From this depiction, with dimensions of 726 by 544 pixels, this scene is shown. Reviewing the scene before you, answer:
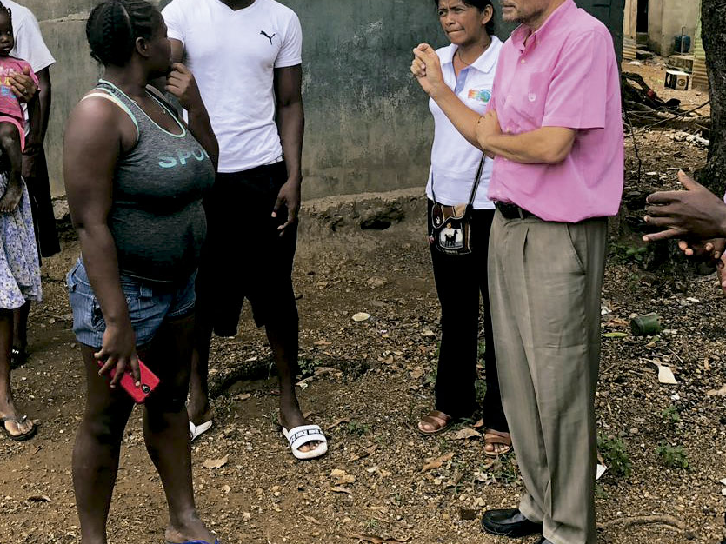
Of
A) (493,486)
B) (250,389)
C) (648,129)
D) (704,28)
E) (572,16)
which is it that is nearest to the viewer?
(572,16)

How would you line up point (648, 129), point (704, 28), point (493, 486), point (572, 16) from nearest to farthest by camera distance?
point (572, 16)
point (493, 486)
point (704, 28)
point (648, 129)

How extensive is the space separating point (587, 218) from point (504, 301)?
0.44m

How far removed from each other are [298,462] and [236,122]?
1540mm

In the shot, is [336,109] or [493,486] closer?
[493,486]

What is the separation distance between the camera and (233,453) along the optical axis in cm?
486

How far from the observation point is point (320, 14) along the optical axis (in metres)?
7.55

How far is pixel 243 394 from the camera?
5480 millimetres

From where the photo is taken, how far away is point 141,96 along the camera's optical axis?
364 centimetres

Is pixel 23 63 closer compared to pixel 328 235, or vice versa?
pixel 23 63

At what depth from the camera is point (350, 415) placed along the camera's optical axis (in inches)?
207

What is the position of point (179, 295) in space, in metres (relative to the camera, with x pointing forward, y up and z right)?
(3.75, -0.08, -0.63)

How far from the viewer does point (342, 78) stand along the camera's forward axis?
7724 millimetres

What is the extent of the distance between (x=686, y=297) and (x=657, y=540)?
292 cm

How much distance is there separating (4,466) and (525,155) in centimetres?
264

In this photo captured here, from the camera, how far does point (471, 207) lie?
4762 millimetres

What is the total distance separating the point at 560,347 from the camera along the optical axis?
149 inches

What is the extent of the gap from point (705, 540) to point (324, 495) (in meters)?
1.49

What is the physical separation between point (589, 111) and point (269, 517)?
2.00 meters

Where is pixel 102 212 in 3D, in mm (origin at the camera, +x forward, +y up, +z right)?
(3446, 189, -826)

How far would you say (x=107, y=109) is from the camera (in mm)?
3438

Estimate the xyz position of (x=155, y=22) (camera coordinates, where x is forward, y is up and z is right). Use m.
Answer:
(3.59, 0.82, -0.68)

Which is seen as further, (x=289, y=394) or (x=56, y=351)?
(x=56, y=351)
